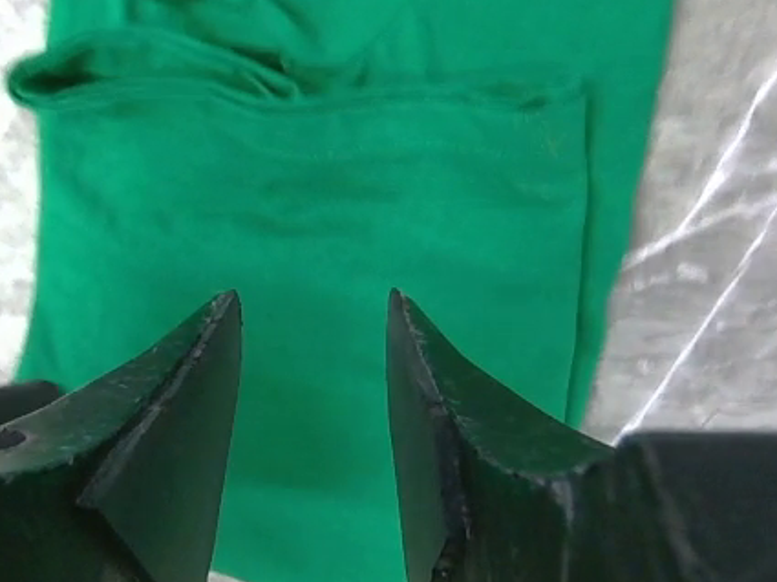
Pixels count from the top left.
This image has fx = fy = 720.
[request] Where in the image do you see a green t-shirt, and how far from the camera (in centimetres)? (Use "can't see it" if it's out of view.)
[reply] x=357, y=97, 23.7 centimetres
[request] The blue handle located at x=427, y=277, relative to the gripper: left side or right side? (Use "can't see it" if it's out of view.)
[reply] can't see it
